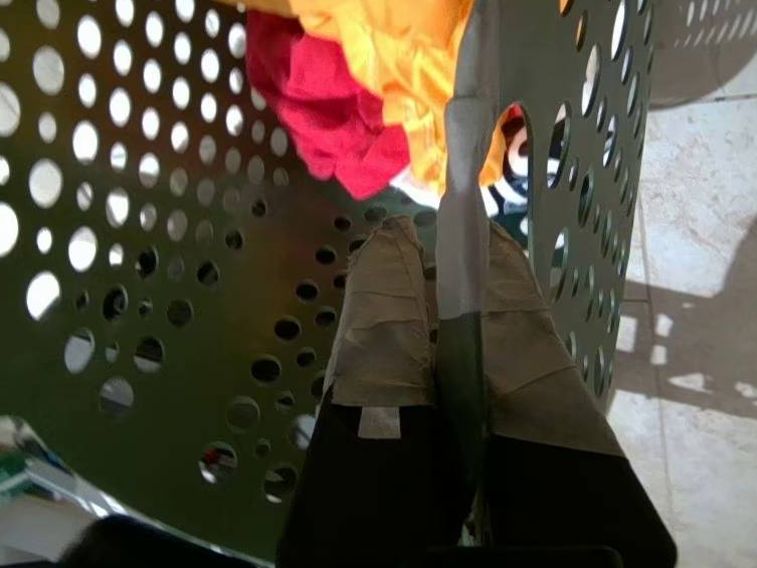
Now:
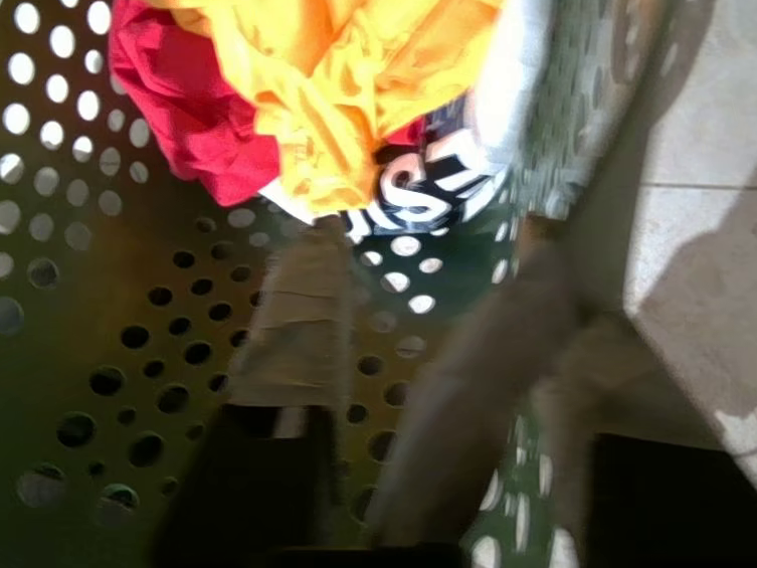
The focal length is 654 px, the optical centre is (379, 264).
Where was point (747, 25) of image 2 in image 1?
out of view
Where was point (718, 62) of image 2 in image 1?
out of view
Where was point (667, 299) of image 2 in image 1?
out of view
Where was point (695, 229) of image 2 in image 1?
out of view
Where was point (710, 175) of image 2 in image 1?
out of view
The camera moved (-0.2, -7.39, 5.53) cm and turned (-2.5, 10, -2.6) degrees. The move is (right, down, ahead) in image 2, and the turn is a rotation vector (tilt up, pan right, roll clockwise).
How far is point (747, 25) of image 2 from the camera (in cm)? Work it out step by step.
In image 1: out of view, so can't triangulate
Estimated depth ≈ 33.6 cm
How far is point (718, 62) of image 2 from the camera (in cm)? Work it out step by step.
In image 1: out of view, so can't triangulate
Estimated depth ≈ 35.4 cm
